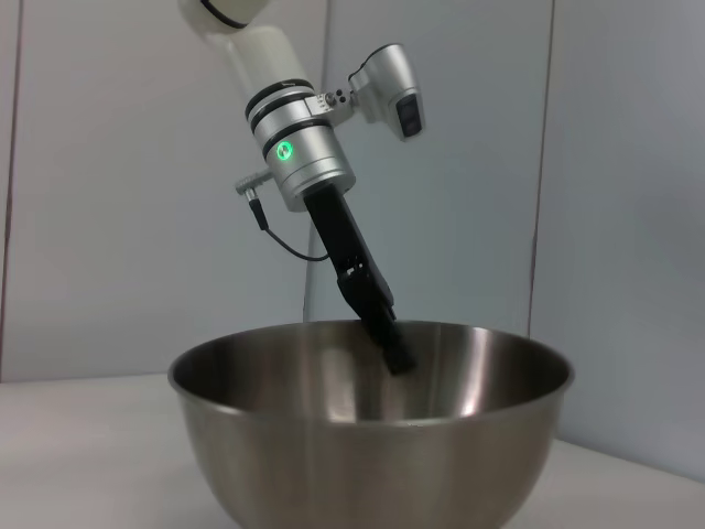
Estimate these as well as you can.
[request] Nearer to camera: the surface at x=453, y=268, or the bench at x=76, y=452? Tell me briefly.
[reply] The bench at x=76, y=452 is closer to the camera.
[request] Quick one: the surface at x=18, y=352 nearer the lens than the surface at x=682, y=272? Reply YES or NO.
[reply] NO
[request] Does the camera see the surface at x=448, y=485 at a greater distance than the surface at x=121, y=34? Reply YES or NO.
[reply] NO
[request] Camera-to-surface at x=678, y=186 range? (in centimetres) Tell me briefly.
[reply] That's 60.2 centimeters.
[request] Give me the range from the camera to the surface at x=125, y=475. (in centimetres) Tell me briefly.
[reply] Roughly 49.2 centimeters from the viewpoint.
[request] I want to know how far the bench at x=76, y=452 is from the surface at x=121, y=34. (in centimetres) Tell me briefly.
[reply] Roughly 50.6 centimeters in a straight line.
